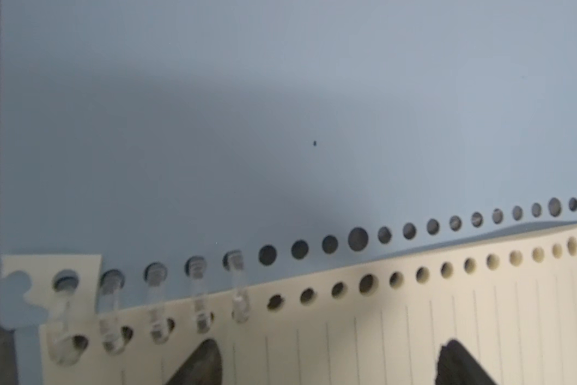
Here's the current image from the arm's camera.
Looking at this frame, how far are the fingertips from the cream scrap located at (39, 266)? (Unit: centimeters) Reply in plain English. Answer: It's 7.5 cm.
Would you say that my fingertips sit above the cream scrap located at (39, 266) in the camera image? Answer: No.
